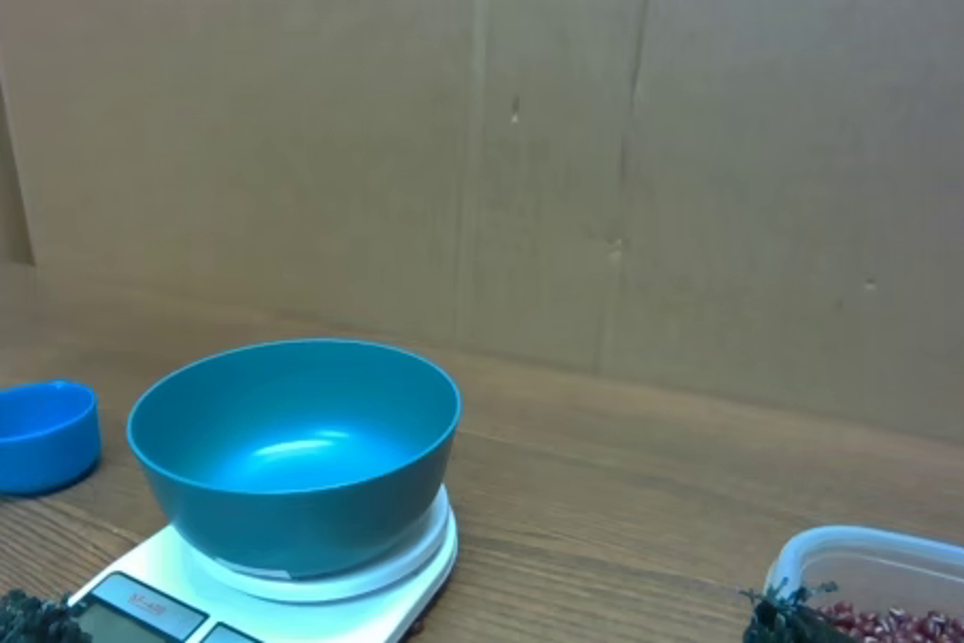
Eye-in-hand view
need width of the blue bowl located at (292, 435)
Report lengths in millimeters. Best guess: 135 mm.
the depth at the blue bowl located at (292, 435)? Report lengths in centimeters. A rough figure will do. I'd estimate 43 cm.
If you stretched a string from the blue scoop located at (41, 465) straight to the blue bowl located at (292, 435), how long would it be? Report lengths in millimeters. Best guess: 168 mm.
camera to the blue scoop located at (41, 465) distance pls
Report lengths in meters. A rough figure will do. Roughly 0.45 m.
